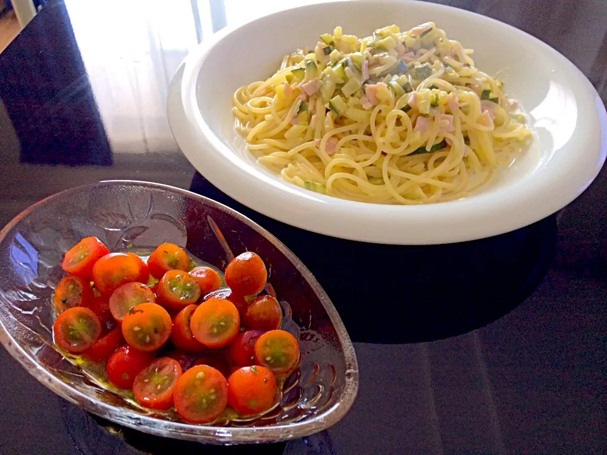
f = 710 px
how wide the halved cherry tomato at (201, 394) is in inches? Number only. 1.0
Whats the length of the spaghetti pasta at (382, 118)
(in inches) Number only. 8.5
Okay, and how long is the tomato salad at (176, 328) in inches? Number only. 4.7
